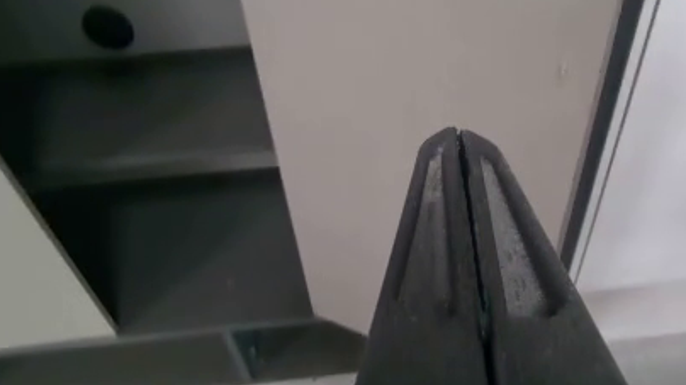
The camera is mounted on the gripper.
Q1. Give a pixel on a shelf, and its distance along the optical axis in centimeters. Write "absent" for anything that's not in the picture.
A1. (163, 12), 51.9 centimeters

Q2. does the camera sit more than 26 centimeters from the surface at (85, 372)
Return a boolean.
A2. True

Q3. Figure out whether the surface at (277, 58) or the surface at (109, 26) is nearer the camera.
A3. The surface at (277, 58).

